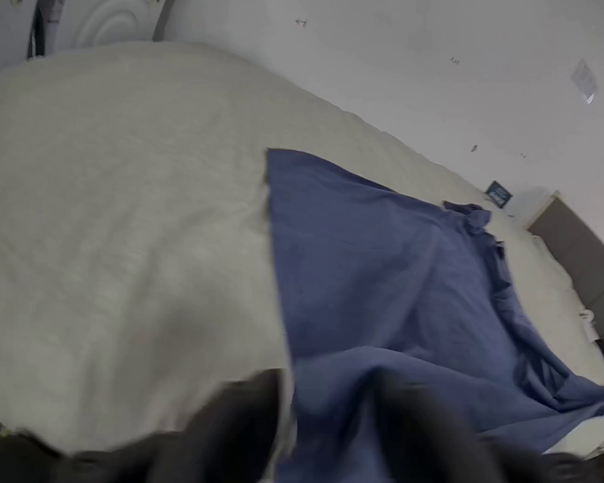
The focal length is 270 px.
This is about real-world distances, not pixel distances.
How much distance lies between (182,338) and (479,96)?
1388 millimetres

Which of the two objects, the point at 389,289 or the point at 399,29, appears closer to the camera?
the point at 389,289

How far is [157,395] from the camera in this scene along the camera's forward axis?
0.121 meters

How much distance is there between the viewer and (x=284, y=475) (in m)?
0.112

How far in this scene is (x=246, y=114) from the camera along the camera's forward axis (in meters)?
0.449

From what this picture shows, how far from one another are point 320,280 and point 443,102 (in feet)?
3.880

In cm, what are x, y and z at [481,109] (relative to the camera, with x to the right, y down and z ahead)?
(82.6, -64.3, 95.9)

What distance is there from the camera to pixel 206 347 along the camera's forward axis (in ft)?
0.506

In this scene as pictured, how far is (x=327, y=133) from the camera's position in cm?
57.0

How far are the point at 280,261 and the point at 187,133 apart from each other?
0.232 metres

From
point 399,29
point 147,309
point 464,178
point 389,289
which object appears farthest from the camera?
point 464,178

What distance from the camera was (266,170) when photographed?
33.6 cm

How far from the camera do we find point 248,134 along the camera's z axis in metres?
0.391

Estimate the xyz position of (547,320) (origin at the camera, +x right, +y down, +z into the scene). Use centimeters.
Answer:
(60.4, 19.0, 44.5)

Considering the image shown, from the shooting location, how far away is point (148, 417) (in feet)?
0.364

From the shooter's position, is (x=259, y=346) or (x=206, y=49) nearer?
(x=259, y=346)

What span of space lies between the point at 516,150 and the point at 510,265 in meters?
0.909

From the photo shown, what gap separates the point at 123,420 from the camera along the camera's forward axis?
0.103 m

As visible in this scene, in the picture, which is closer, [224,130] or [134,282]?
[134,282]

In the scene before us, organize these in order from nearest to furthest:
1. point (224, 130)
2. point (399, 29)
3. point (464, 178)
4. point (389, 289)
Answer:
1. point (389, 289)
2. point (224, 130)
3. point (399, 29)
4. point (464, 178)

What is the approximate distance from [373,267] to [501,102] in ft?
4.191

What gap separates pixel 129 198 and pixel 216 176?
102 millimetres

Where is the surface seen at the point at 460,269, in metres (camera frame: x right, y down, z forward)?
(0.250, 0.042, 0.369)
